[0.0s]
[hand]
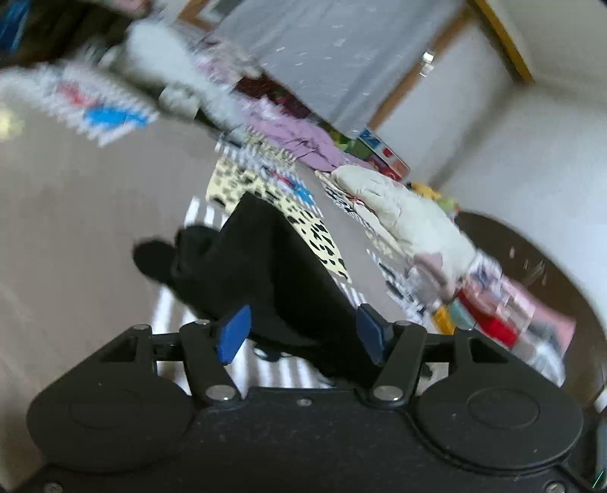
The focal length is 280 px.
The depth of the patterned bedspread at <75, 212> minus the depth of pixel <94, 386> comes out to 148 millimetres.
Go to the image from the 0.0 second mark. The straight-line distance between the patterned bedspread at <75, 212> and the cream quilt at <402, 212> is 1190 millimetres.
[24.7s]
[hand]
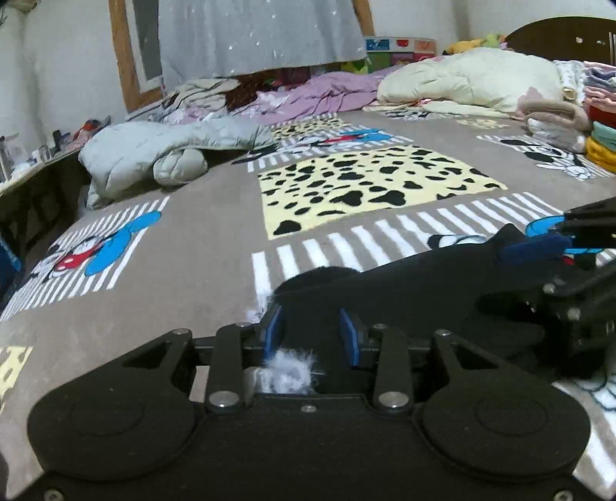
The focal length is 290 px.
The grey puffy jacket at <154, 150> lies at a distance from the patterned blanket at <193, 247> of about 365 millimetres.
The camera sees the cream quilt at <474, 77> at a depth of 760 millimetres.
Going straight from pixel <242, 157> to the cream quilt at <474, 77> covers 843 millimetres.
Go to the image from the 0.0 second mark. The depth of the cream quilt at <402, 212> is 1193 millimetres.
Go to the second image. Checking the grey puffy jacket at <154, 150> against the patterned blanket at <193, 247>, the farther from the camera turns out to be the grey puffy jacket.
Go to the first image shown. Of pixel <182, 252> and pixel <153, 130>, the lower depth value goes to pixel <182, 252>.
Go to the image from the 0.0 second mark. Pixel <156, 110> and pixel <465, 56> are 2208 millimetres apart.
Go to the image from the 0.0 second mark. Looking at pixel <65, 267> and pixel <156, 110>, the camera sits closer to pixel <65, 267>.
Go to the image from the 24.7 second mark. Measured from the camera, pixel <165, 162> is 518 millimetres away.
